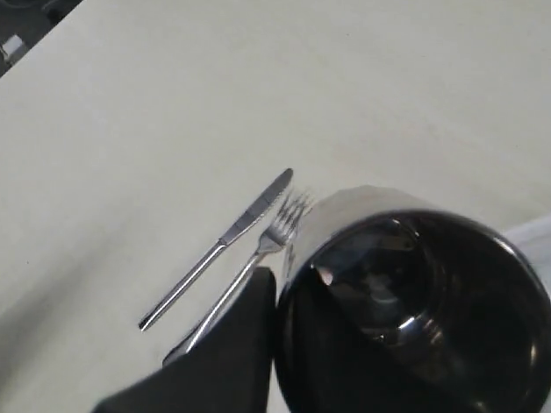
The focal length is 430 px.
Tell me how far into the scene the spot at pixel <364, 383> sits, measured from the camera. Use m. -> 0.065 m.
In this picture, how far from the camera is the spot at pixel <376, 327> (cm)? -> I'd say 17.0 cm.
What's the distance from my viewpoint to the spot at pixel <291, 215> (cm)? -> About 41.2 cm.
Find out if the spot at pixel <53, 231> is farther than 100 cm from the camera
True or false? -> false
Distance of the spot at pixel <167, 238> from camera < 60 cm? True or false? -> true
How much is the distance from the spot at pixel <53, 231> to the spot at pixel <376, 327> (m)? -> That's roughly 0.426 m.
